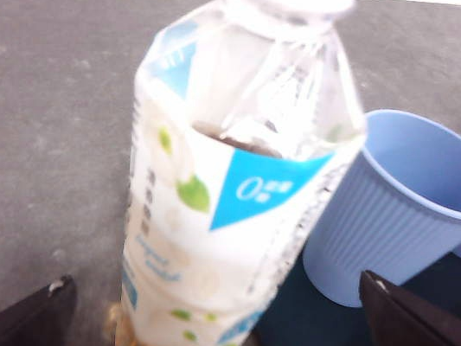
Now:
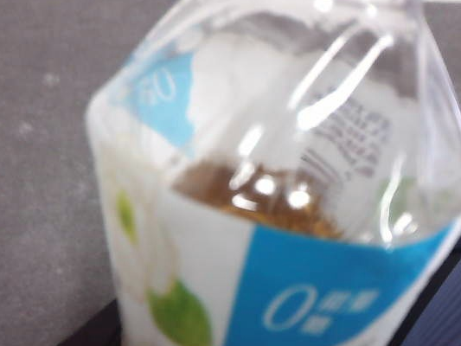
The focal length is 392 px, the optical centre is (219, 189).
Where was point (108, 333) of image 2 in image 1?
on the gripper
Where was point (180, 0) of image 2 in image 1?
out of view
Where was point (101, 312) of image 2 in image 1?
on the gripper
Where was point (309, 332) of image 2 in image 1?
on the gripper
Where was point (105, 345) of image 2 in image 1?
on the gripper
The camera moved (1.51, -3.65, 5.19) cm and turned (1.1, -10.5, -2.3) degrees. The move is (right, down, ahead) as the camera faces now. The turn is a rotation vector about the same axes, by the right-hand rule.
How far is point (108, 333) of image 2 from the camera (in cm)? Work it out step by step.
Match in image 1: it moves with the camera, so can't triangulate
Estimated depth ≈ 8.5 cm
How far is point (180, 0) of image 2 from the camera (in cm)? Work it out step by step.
Match in image 1: out of view, so can't triangulate
Estimated depth ≈ 51.7 cm
